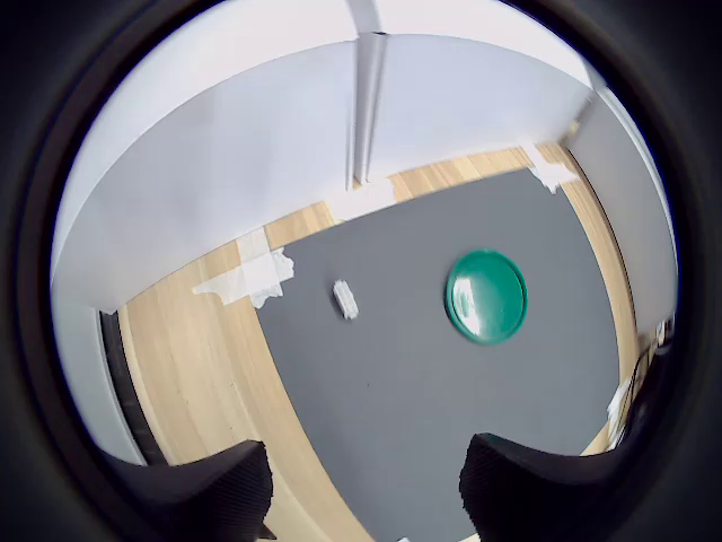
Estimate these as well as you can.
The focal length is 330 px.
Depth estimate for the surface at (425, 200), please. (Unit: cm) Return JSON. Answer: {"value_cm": 29.9}
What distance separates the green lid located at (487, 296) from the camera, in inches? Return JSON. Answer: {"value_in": 10.7}
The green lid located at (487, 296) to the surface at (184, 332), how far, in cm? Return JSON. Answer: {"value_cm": 28.7}
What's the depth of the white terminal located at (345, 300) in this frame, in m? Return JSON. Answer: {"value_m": 0.248}
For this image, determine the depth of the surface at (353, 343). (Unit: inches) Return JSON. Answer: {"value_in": 10.2}
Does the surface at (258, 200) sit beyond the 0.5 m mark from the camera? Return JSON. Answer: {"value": false}
